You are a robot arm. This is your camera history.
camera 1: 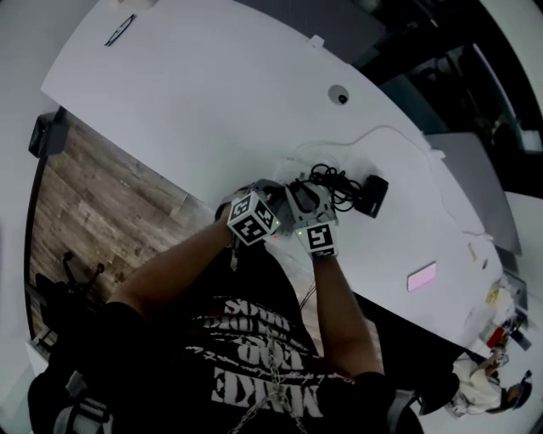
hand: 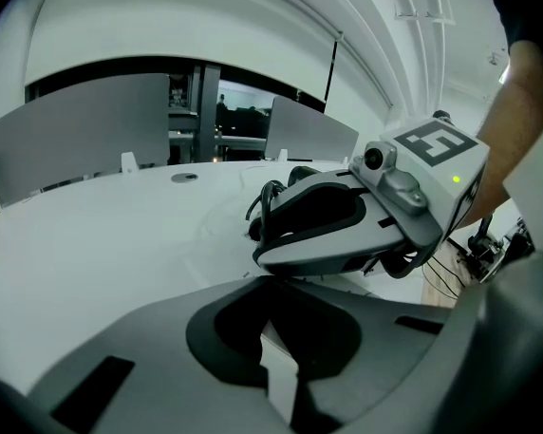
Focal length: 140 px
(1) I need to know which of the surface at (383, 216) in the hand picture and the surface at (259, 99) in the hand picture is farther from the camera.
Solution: the surface at (259, 99) in the hand picture
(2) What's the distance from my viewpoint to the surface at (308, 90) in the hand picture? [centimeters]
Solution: 73.2 cm
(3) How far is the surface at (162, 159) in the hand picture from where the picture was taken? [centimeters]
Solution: 32.4 cm
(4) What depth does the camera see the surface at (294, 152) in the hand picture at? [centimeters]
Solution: 60.4 cm
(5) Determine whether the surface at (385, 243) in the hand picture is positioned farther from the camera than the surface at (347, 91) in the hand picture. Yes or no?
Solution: no
